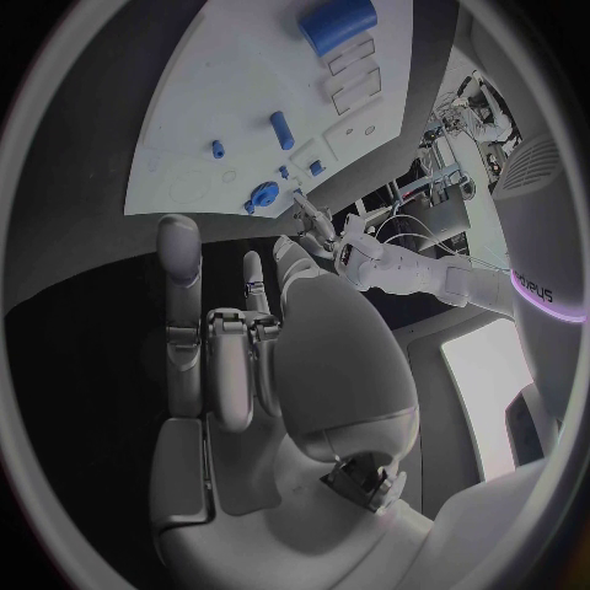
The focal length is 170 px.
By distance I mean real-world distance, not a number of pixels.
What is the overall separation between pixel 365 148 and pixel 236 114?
0.981 feet

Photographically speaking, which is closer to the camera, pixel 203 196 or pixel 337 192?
pixel 203 196

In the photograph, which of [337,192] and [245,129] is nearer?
[245,129]

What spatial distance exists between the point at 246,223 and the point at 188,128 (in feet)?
1.077

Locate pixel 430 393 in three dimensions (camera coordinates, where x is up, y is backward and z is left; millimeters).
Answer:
(-832, -1238, -1464)

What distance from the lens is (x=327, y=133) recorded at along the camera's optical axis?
0.219 m

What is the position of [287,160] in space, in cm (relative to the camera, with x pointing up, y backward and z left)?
(19.1, -25.7, 0.6)

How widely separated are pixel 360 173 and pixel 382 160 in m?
0.078

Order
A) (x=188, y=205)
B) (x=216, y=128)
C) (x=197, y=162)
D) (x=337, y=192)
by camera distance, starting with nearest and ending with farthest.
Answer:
(x=216, y=128)
(x=197, y=162)
(x=188, y=205)
(x=337, y=192)

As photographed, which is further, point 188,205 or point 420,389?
point 420,389

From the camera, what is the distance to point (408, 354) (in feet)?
5.928

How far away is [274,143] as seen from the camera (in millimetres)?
196

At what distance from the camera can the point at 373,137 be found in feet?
0.835

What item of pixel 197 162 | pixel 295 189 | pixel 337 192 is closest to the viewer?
pixel 197 162

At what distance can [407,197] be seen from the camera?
1.248m

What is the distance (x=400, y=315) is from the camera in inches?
94.05

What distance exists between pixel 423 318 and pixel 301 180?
2.875 m

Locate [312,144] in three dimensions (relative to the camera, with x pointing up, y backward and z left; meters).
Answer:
(0.201, -0.232, -0.037)

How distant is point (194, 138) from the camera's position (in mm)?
125

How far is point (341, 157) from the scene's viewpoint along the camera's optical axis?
304 millimetres

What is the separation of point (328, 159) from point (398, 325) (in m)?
2.780

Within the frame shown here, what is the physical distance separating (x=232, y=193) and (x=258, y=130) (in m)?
0.133

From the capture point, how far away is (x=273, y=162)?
248 mm
